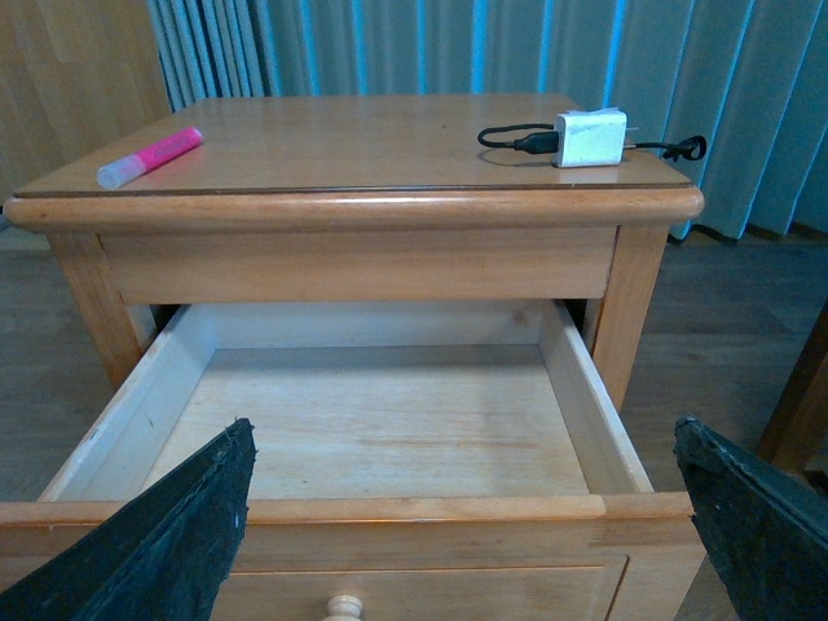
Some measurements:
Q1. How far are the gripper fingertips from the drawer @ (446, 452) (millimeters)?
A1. roughly 325 mm

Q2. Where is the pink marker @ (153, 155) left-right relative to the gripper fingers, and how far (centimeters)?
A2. 21.0 cm to the left, more or less.

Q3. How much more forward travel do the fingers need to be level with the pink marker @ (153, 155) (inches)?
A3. 12.8 in or so.

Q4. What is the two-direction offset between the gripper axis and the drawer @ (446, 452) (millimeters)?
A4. You'd move 17 mm to the right and 231 mm down.

